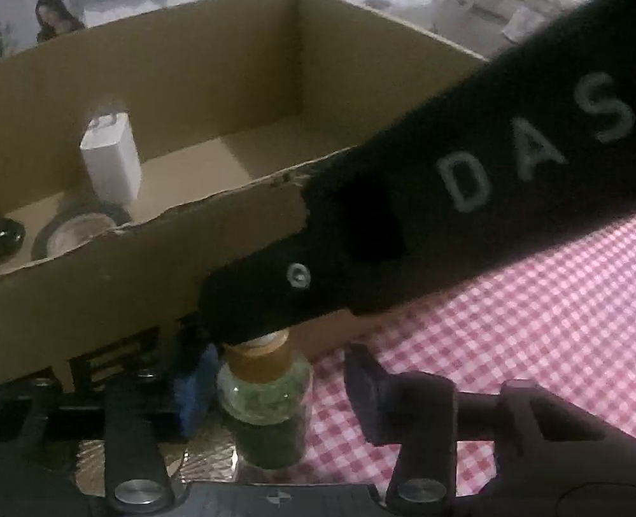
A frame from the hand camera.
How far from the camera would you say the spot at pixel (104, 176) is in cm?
Maybe 26.7 centimetres.

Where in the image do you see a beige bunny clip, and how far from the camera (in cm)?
I can't tell, because I don't see any beige bunny clip.

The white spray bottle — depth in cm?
I can't tell, because I don't see any white spray bottle.

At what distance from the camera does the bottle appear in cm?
11.5 centimetres, roughly.

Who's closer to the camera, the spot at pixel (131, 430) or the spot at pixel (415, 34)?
The spot at pixel (131, 430) is closer to the camera.

